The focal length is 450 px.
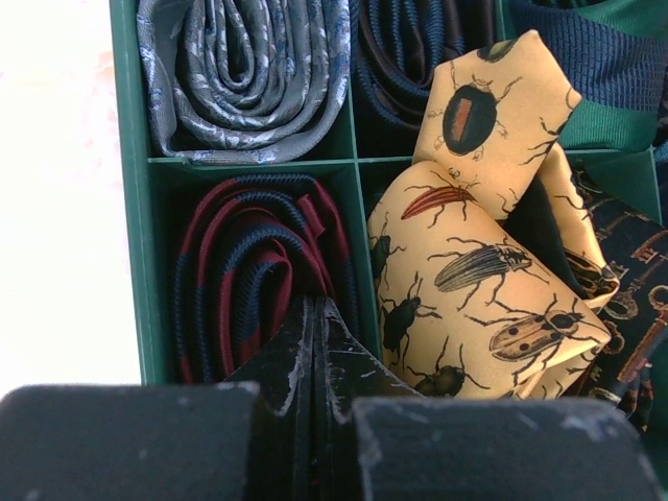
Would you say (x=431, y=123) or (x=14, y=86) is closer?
(x=431, y=123)

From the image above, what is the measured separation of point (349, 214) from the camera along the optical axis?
134 millimetres

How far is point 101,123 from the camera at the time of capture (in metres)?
0.174

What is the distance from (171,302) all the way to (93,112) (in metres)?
0.099

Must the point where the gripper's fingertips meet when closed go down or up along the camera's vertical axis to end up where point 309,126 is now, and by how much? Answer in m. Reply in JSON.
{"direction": "up", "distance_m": 0.056}

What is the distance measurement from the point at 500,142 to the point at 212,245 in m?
0.083

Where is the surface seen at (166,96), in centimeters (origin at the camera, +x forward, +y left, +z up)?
(12.1, 4.6, 4.2)

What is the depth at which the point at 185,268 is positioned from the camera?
0.413ft

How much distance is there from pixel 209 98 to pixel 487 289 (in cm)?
9.0

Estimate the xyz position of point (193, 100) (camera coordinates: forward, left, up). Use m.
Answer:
(0.128, 0.040, 0.043)

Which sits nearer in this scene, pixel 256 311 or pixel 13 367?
pixel 256 311

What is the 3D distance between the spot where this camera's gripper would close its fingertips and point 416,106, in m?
0.075

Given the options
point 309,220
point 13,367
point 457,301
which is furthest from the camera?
point 13,367

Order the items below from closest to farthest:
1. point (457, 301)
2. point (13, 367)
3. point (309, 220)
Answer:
1. point (457, 301)
2. point (309, 220)
3. point (13, 367)

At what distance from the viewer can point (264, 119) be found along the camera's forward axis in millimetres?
127

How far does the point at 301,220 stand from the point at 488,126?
0.057 m

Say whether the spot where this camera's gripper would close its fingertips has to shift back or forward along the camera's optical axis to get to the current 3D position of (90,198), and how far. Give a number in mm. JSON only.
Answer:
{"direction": "forward", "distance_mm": 23}

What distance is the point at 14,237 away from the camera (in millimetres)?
164

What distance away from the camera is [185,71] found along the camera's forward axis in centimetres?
12.5

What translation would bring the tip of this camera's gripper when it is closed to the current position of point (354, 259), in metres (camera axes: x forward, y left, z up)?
(-0.017, -0.013, 0.017)

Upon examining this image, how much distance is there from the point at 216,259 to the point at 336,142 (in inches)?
1.98

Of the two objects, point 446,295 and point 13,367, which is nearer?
point 446,295

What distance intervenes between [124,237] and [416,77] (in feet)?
0.409

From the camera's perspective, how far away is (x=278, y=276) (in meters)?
0.127

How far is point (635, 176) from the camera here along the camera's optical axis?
173 millimetres

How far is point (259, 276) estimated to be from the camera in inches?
4.88

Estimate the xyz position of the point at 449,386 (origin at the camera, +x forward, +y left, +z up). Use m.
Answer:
(0.109, -0.027, -0.033)
